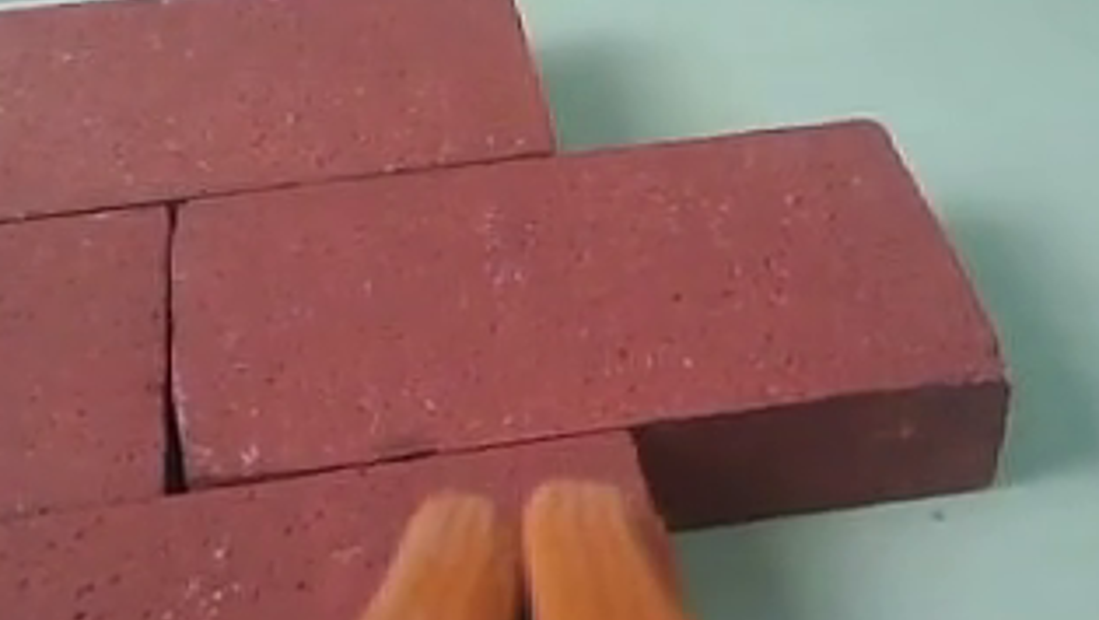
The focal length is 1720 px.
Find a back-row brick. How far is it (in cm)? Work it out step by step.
Pixel: (757, 302)
Endpoints: (177, 392), (977, 300)
Apparent span = √((977 - 177)² + (392 - 300)²) = 805 px
Real span ≈ 23.2 cm
Depth = focal length × real span / apparent span = 1720 × 23.2 / 805 = 49.6 cm
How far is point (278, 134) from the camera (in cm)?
56.8
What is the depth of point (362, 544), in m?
0.442
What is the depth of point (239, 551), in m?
0.440
